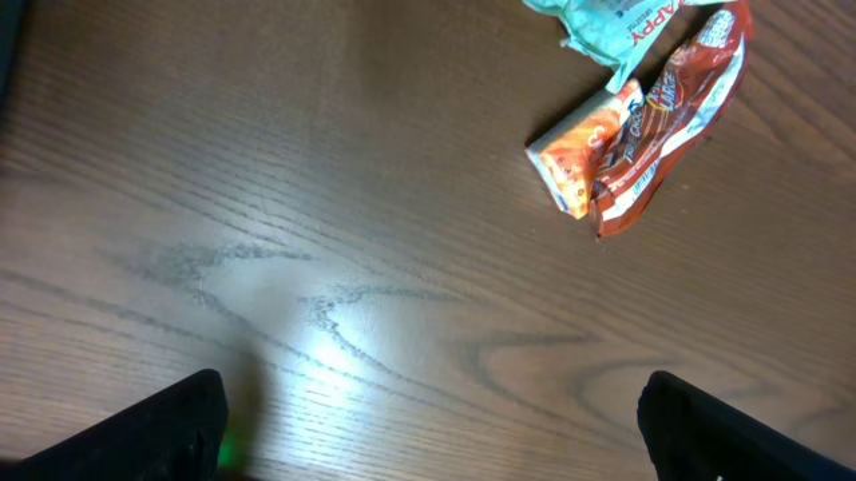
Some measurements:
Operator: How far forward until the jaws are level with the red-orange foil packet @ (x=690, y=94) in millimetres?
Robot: 193 mm
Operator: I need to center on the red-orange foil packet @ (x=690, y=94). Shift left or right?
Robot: right
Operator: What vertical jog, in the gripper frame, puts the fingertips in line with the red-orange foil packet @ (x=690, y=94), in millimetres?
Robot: 39 mm up
